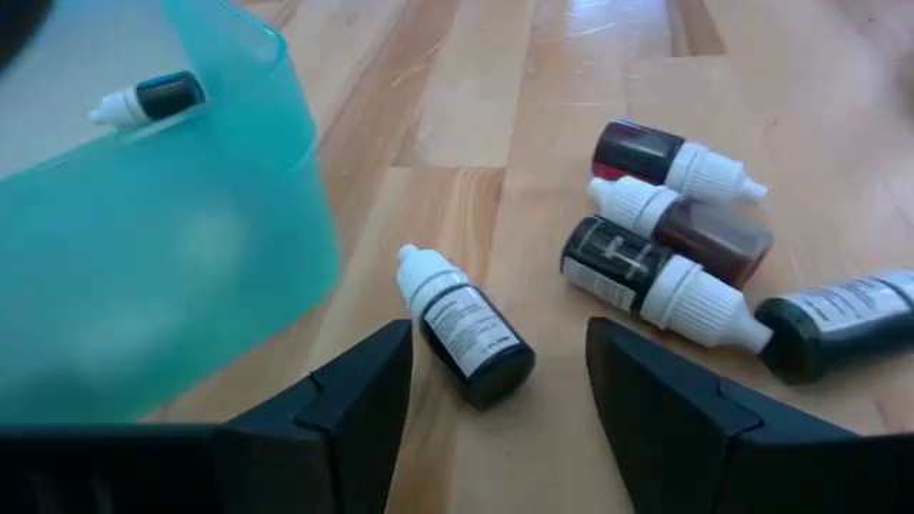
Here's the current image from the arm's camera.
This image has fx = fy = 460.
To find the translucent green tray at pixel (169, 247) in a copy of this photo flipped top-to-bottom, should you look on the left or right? left
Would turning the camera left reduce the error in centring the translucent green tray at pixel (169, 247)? yes
